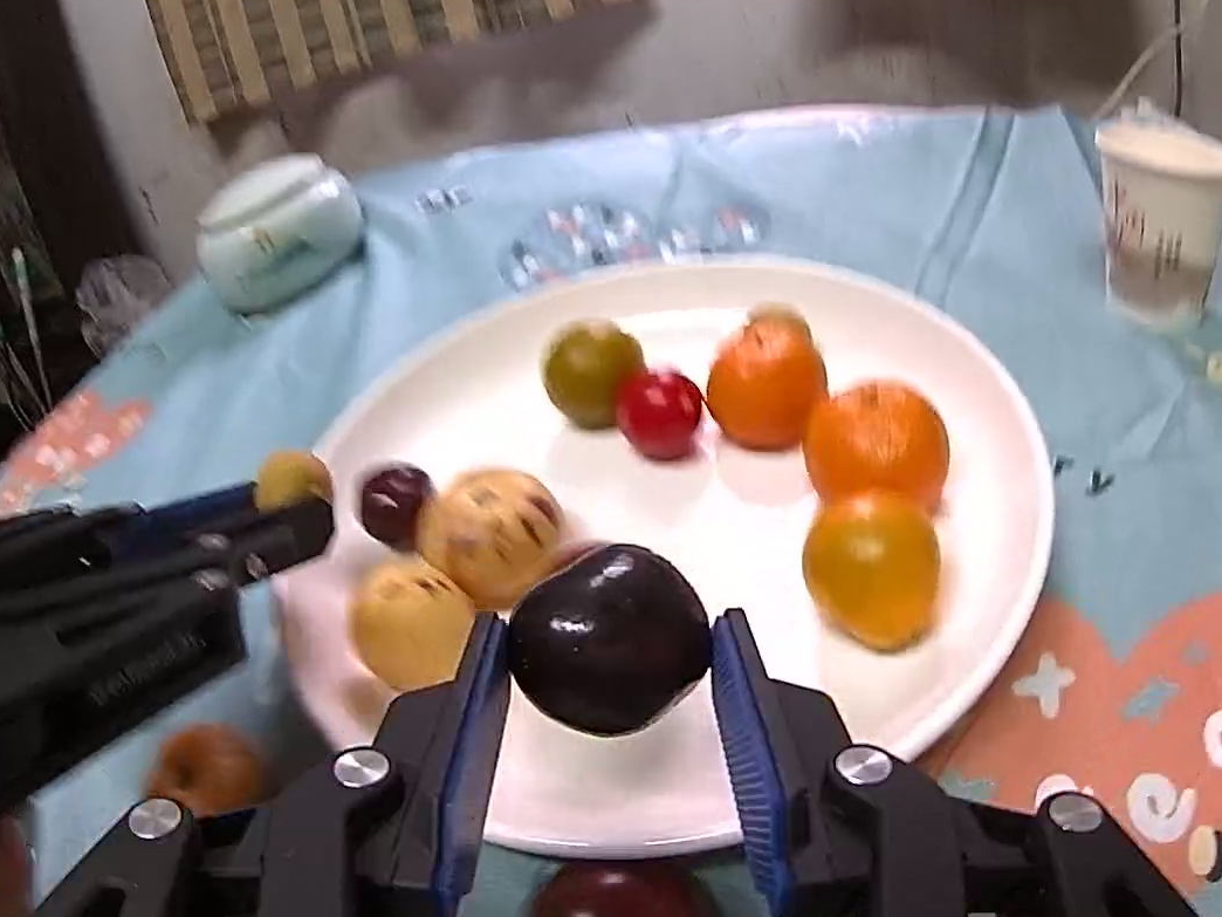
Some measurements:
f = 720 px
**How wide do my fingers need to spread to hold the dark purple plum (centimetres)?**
3.4

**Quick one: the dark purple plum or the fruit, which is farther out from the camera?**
fruit

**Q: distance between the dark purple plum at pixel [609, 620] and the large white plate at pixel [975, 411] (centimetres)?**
17.0

